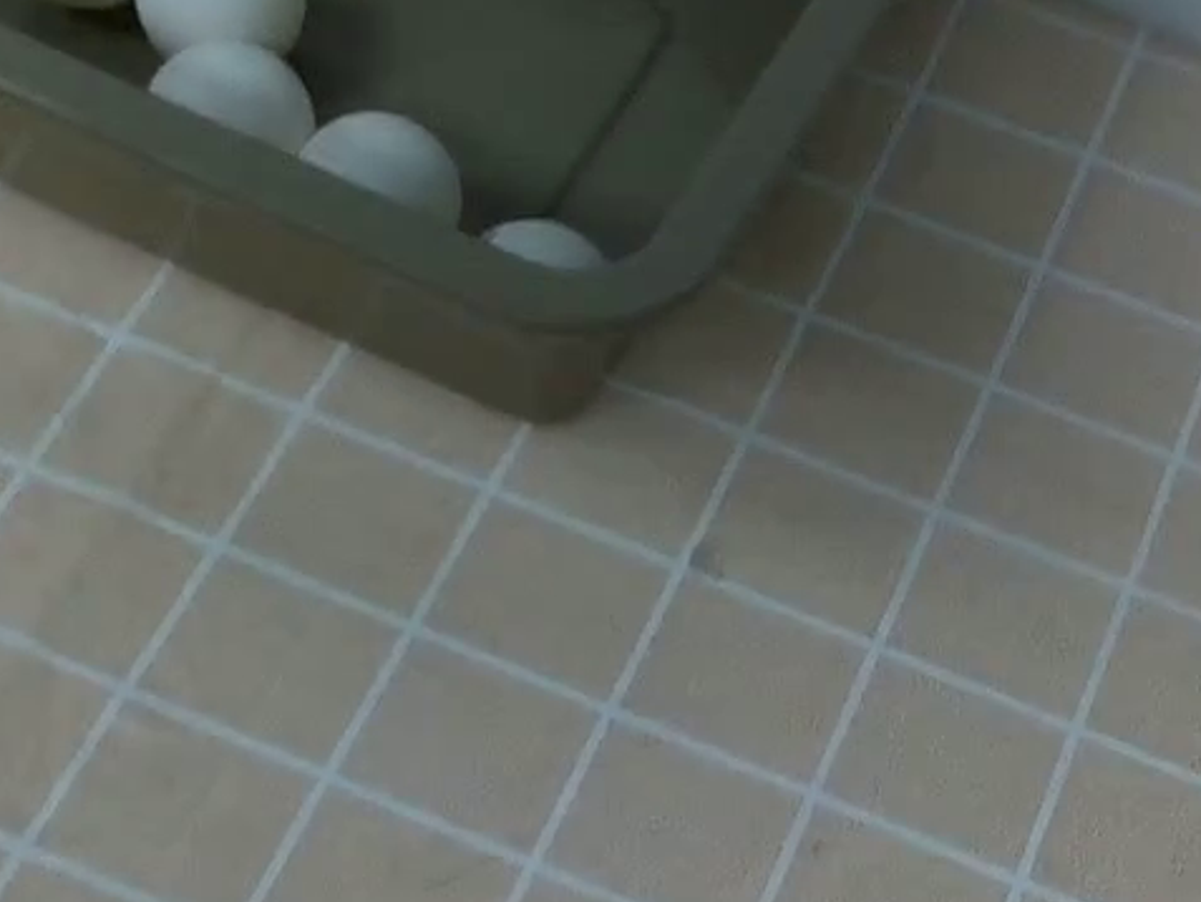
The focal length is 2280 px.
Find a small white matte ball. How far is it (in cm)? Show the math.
Position in the image: (414, 157)
Edges: (326, 126), (459, 187)
Span in pixels = sqrt((459 - 326)^2 + (187 - 126)^2) = 146 px
Physical span ≈ 3.3 cm
Distance from the camera = focal length * physical span / span in pixels = 2280 * 3.3 / 146 = 51.5 cm
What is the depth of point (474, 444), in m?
0.53
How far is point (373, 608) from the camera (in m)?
0.50
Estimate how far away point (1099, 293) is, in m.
0.57
